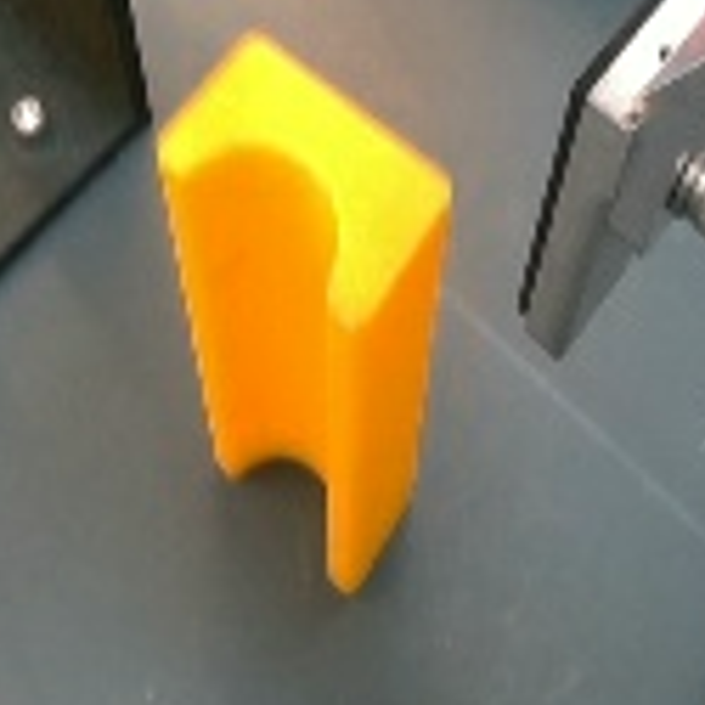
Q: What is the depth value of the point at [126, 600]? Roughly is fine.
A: about 229 mm
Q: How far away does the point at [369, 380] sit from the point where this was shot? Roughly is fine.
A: about 160 mm
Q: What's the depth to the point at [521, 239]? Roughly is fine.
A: about 273 mm
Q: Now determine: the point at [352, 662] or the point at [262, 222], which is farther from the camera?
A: the point at [352, 662]
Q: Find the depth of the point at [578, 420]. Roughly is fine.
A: about 250 mm
